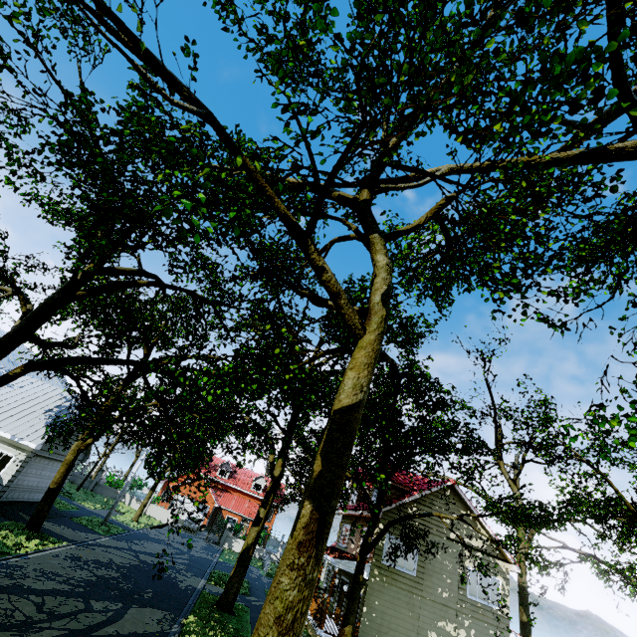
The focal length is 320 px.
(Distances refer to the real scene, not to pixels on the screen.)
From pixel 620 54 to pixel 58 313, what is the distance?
21.2 m

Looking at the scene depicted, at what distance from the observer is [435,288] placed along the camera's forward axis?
12.7m

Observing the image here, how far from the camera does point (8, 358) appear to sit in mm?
24750

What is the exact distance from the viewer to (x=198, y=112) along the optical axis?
6859 millimetres

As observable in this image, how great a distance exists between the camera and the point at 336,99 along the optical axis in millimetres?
8656

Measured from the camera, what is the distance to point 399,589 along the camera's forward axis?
55.7 feet

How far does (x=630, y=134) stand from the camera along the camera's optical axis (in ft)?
38.0

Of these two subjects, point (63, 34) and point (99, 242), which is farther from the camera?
point (63, 34)

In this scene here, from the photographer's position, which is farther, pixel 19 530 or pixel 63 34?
pixel 19 530

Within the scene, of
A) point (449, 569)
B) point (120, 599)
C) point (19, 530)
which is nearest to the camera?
point (120, 599)

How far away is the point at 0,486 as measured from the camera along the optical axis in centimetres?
1659

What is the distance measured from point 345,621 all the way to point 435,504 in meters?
9.23

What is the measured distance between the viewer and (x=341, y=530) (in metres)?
24.3

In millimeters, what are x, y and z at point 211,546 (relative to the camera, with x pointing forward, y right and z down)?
(33000, -11086, 23667)

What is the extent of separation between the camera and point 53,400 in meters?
20.9

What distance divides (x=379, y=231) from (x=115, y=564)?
20409mm

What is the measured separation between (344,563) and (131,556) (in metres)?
12.4

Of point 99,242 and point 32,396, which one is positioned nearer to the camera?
point 99,242

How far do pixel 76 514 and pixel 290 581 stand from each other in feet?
88.8

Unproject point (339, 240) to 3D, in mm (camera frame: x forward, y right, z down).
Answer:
(13492, 907, -3310)

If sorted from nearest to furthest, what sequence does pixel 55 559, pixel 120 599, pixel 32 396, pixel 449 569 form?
pixel 120 599, pixel 55 559, pixel 449 569, pixel 32 396

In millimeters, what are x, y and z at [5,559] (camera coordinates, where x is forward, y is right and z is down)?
(11945, -11740, 9052)

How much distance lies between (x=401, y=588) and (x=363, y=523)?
4.10 metres
